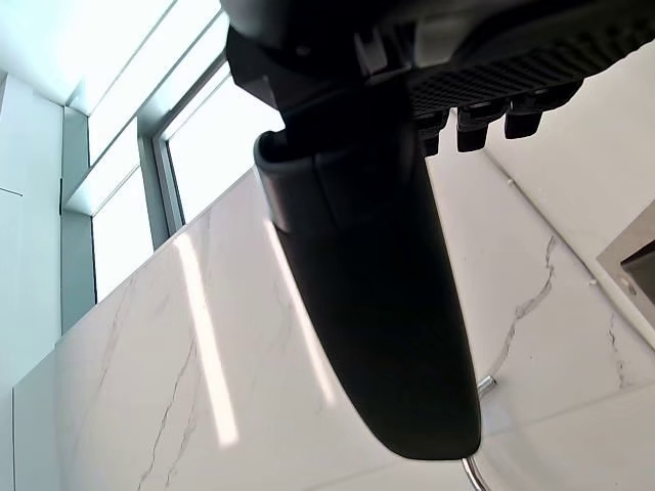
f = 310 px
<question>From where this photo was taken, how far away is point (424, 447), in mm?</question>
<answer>72 millimeters</answer>
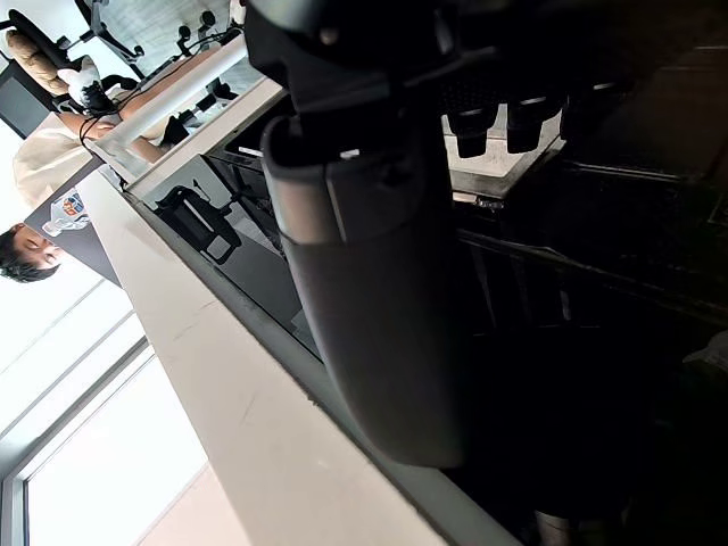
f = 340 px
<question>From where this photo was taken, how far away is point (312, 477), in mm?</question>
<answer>79 millimeters</answer>
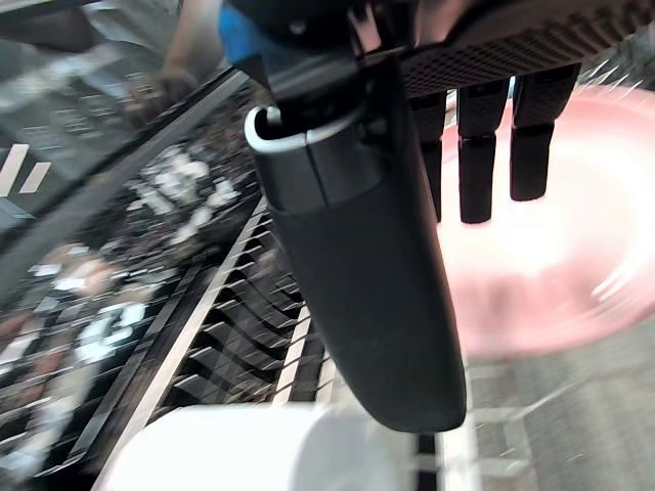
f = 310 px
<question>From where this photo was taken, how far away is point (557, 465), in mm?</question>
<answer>195 millimeters</answer>
